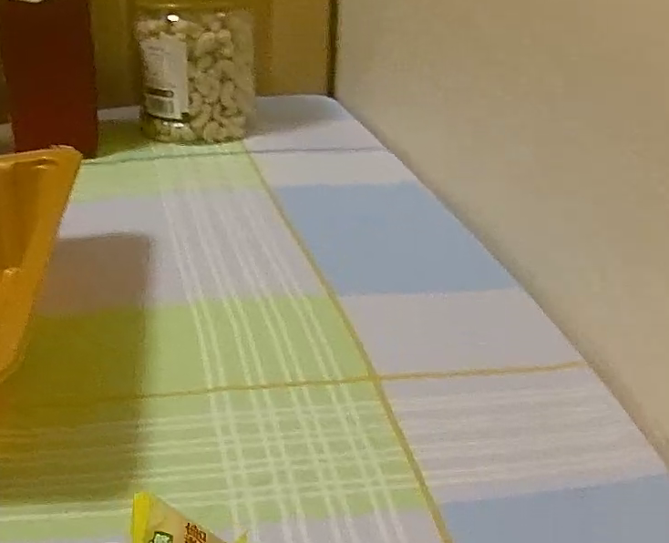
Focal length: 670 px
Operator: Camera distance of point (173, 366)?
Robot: 30.5 cm
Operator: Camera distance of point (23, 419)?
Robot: 26.5 cm
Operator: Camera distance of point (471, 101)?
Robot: 44.3 cm
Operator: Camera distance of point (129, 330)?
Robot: 32.8 cm
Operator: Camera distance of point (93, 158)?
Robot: 52.4 cm
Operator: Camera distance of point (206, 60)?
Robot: 52.5 cm
